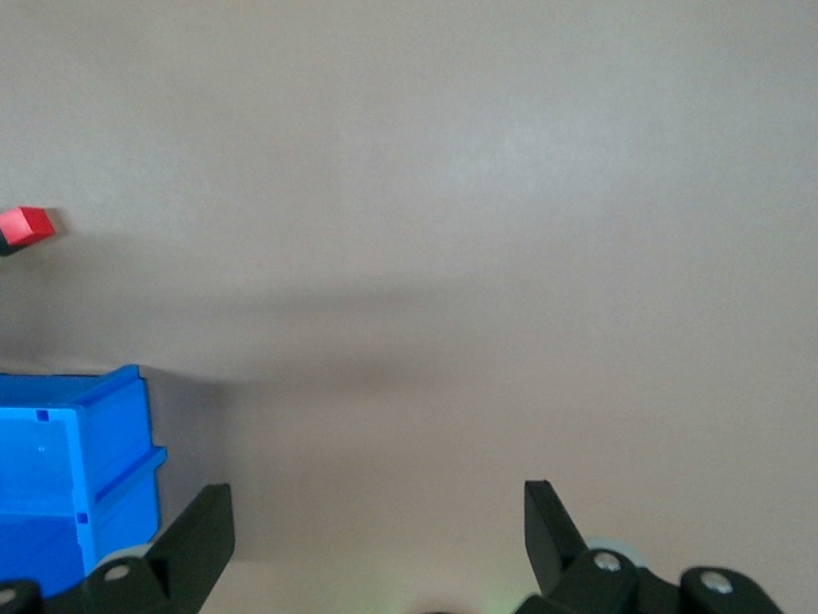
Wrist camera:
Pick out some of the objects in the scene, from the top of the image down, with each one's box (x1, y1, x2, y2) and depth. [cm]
red block: [0, 207, 55, 246]; 59.2 cm
blue plastic bin: [0, 366, 166, 596]; 51.0 cm

